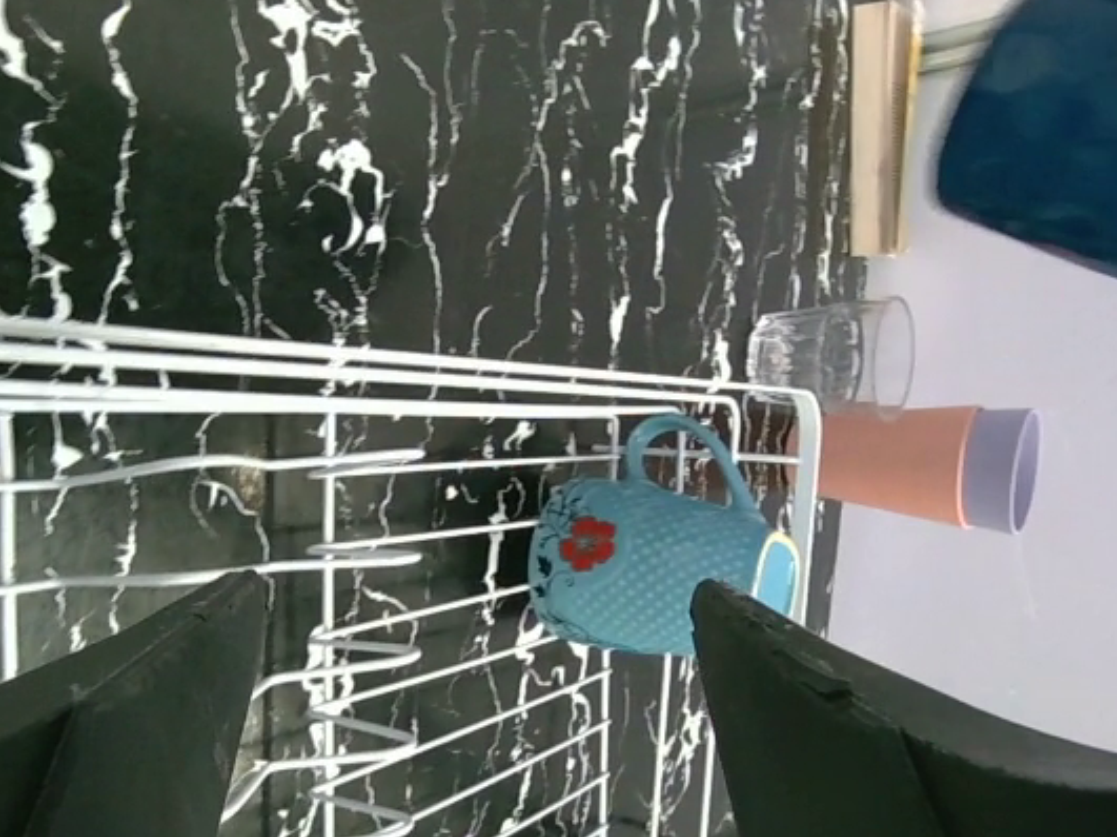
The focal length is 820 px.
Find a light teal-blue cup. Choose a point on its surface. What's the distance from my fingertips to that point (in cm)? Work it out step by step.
Where the fingertips would meet: at (480, 589), depth ≈ 14.9 cm
Light teal-blue cup: at (625, 547), depth ≈ 35.9 cm
Forward = object depth − fingertip depth = 35.9 − 14.9 = 21.0 cm
Right of the fingertips ≈ 6.1 cm
Down from the fingertips ≈ 0.9 cm
Straight-line distance = √(forward² + right² + down²) = √(21.0² + 6.1² + 0.9²) = 21.9 cm
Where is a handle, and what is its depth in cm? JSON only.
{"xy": [663, 423], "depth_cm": 41.4}
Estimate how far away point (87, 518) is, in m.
0.258
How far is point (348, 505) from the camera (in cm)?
33.4
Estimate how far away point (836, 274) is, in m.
0.685
